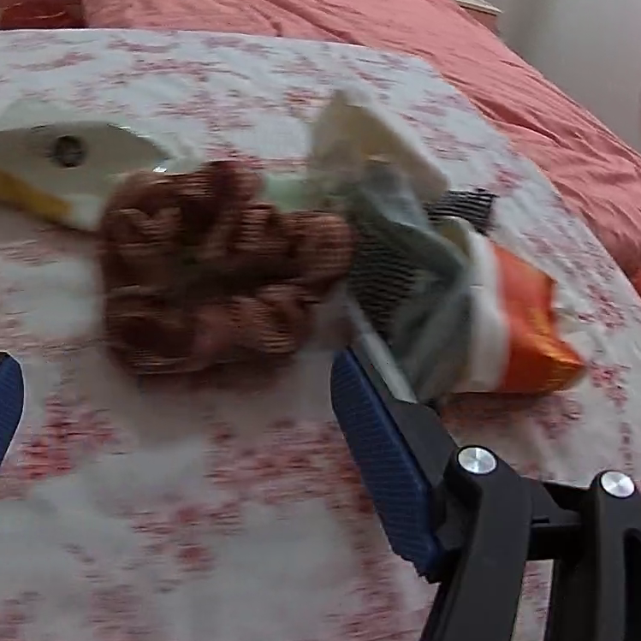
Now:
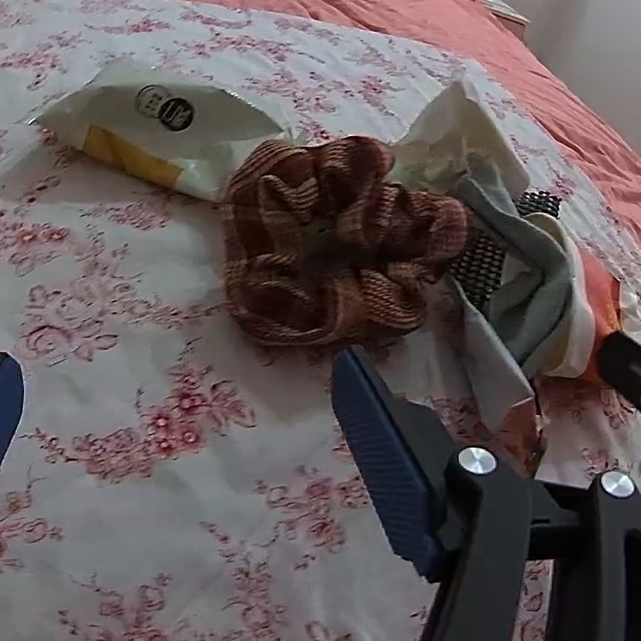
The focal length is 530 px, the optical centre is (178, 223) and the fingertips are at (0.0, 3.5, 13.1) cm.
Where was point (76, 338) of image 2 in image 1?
out of view
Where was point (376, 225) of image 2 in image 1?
[240, 250]
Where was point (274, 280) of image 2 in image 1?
[138, 311]
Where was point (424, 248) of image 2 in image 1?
[298, 269]
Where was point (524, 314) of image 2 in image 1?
[422, 328]
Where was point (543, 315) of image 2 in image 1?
[441, 329]
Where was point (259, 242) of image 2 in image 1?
[123, 275]
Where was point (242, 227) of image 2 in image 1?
[110, 261]
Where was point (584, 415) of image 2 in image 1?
[512, 427]
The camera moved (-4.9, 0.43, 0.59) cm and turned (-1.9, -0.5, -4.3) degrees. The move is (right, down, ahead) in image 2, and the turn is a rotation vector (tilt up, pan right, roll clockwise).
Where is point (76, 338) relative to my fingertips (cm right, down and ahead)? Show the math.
In image 1: out of view, so can't triangulate
Depth ≈ 18.8 cm
Right of the camera = (x - centre x) * depth / focal length = (76 - 178) * 18.8 / 530 = -3.6 cm
Down from the camera = (y - centre y) * depth / focal length = (338 - 223) * 18.8 / 530 = 4.1 cm
From the fingertips = (right, down, depth) - fingertips = (-3.6, 4.1, 18.8) - (0.0, 3.5, 13.1) = (-3.6, 0.6, 5.7) cm
Is that point where the fingertips would close? no
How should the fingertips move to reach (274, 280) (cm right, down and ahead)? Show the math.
In image 1: (138, 311)
Lens distortion: small
Corrected for the turn = (138, 311) rotated by (1.9, 0.5, 4.3) degrees = (137, 290)
Parallax in x = 137 - 274 = -137 px
Pixels from centre = 137 - 178 = -41 px
Depth = (focal length * move right - pixels from centre * move ahead) / parallax = (530 * (-4.9) - (-41) * 0.59) / (-137) = (-2597 - (-24.19)) / (-137) = -2572.81 / (-137) = 18.8 cm
Right of the camera = (x - centre x) * depth / focal length = (274 - 178) * 18.8 / 530 = 3.4 cm
Down from the camera = (y - centre y) * depth / focal length = (280 - 223) * 18.8 / 530 = 2.0 cm
From the fingertips = (right, down, depth) - fingertips = (3.4, 2.0, 18.8) - (0.0, 3.5, 13.1) = (3.4, -1.5, 5.7) cm
Is that point where the fingertips would close? no
